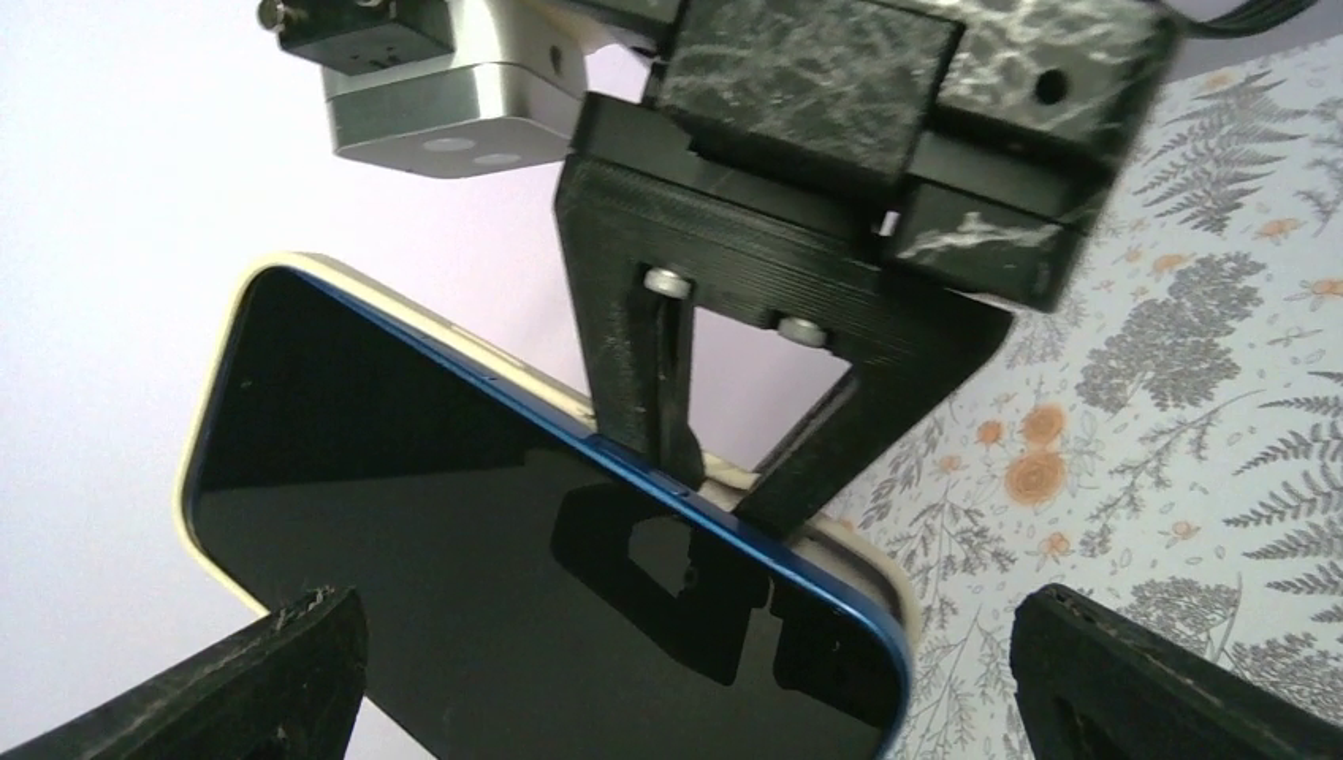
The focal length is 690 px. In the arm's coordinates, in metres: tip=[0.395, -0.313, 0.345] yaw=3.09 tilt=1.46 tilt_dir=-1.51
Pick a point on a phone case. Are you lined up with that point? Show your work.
Phone case: at (827, 545)
Spot straight below the gripper: (815, 704)
Gap right in the image ~ 0.012 m
Gap up in the image ~ 0.022 m
Image right, in the arm's axes = (cos(yaw), sin(yaw)) = (cos(3.09), sin(3.09)) = (-0.999, 0.052)
Image up, in the arm's axes = (-sin(yaw), cos(yaw)) = (-0.052, -0.999)
Move = gap right * image right + gap up * image up = 0.012 * (-0.999, 0.052) + 0.022 * (-0.052, -0.999) = (-0.013, -0.021) m
New position = tip + move = (0.395, -0.313) + (-0.013, -0.021) = (0.382, -0.334) m
Distance to move = sqrt((-0.013)**2 + (-0.021)**2) = 0.025 m
Lined up (within 0.02 m)? 0.025 >= 0.02, so no
